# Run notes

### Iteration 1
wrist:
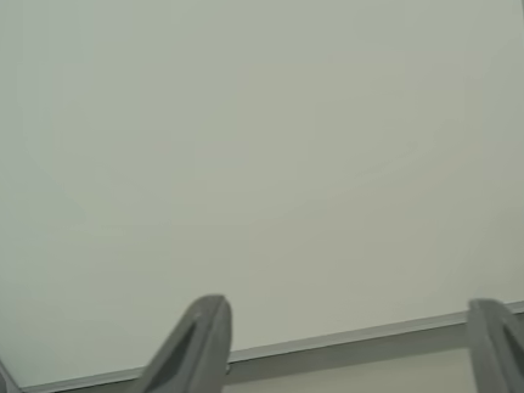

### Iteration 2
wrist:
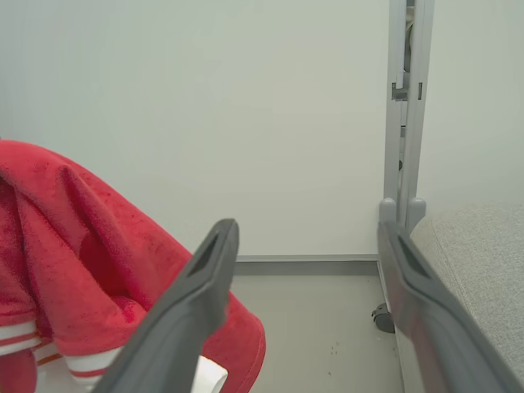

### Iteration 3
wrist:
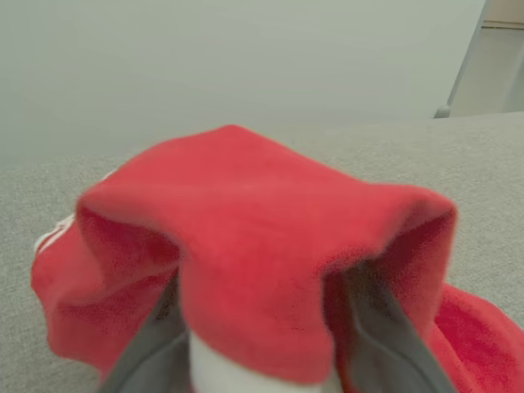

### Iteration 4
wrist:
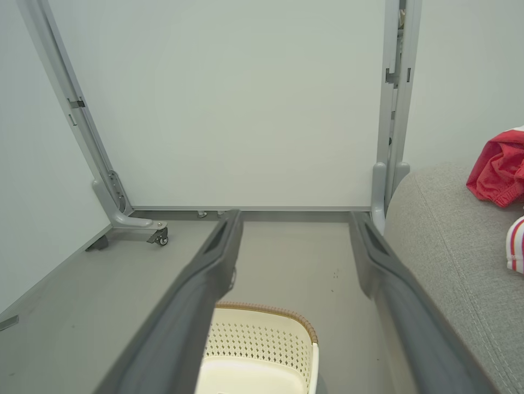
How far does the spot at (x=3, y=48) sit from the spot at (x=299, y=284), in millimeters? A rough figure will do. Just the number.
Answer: 964
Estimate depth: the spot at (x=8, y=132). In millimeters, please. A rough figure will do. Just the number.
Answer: 704
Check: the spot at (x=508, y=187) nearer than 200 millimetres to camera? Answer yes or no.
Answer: No
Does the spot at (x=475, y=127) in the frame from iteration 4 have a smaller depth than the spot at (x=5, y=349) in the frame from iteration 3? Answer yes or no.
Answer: No
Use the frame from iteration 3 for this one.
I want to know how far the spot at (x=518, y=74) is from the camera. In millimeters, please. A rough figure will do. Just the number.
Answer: 2382
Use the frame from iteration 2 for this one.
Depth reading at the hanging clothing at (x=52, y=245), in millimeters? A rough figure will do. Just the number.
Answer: 179
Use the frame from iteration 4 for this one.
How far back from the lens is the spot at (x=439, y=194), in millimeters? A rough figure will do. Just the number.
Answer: 413
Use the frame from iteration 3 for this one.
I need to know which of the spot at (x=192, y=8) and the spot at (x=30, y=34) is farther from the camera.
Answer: spot at (x=192, y=8)
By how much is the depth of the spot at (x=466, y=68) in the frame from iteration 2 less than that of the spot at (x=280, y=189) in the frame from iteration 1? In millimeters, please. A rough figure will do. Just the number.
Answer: 162
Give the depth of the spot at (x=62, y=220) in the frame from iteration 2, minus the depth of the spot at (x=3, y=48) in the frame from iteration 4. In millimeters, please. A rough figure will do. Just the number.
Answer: -497
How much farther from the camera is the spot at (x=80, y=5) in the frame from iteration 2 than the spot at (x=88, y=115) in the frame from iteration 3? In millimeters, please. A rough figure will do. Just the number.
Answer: 139
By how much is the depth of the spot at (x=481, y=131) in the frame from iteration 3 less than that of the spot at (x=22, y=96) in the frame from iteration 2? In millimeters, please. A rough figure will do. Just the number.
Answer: 343
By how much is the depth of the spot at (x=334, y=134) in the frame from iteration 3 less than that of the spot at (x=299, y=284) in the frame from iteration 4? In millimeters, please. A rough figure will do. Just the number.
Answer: 257
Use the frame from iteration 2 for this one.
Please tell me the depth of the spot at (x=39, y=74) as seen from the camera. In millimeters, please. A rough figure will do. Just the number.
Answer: 850
